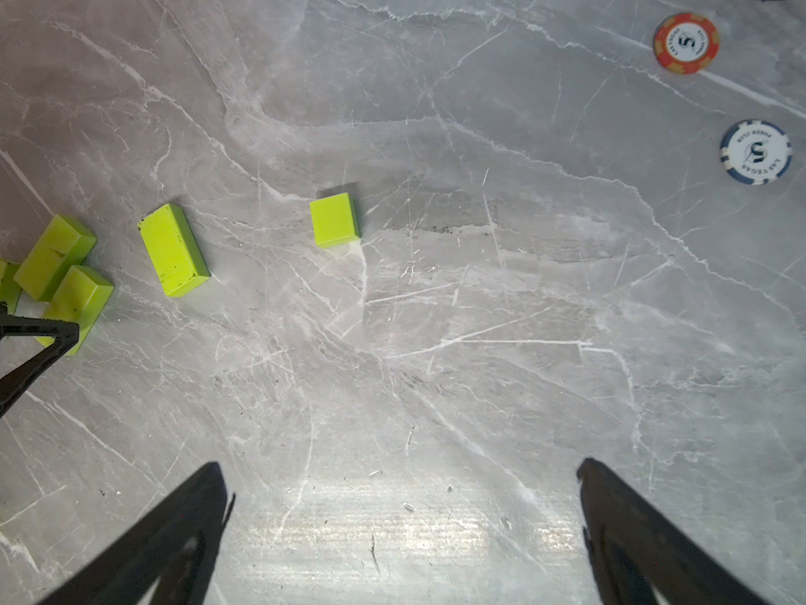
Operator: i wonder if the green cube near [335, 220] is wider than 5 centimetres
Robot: nope
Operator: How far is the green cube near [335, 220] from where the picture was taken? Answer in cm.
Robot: about 25.5 centimetres
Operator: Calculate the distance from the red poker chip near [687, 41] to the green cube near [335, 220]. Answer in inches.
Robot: about 10.7 inches
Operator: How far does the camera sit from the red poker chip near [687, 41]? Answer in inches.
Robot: about 9.8 inches
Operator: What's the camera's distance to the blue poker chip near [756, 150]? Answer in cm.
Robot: about 23.6 centimetres
